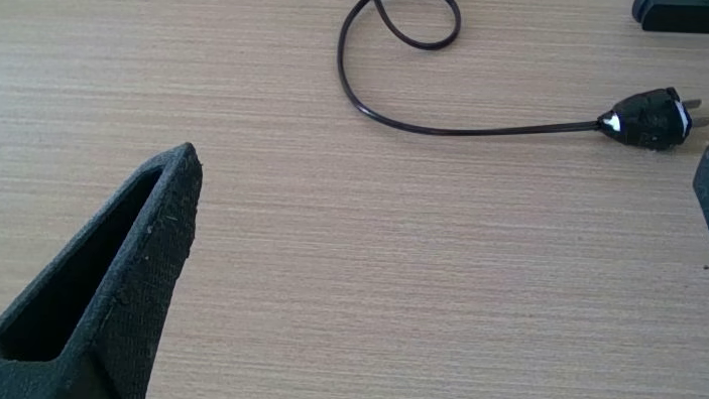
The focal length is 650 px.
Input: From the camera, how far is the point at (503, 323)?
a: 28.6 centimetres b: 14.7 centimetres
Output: a
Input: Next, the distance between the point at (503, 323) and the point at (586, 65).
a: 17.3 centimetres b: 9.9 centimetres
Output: a
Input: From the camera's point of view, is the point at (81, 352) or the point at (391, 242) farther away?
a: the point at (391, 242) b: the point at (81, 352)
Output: a
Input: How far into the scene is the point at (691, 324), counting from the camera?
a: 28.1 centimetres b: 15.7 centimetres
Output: a
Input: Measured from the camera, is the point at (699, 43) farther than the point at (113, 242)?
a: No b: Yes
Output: b
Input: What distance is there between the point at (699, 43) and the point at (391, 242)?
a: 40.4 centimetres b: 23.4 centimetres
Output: b
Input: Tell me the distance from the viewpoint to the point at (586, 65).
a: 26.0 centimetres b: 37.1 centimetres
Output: b
